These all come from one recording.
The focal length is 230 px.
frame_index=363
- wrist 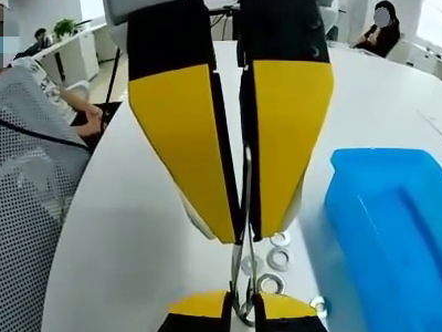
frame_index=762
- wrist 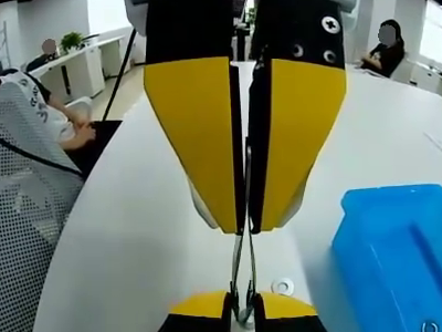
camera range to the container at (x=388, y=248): 153 mm
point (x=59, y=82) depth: 2810 mm
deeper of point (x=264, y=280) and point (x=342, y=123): Point (x=342, y=123)
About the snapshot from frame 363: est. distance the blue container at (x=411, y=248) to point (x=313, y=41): 196 mm
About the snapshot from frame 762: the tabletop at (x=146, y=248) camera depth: 173 mm
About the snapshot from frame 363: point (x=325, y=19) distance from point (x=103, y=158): 264 mm
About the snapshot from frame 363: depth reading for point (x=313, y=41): 51 mm
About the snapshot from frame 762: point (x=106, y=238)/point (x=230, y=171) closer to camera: Point (x=230, y=171)
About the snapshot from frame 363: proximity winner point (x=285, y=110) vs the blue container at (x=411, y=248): Point (x=285, y=110)
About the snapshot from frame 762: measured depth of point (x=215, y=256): 166 mm
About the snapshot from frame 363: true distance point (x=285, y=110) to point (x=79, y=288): 184 mm
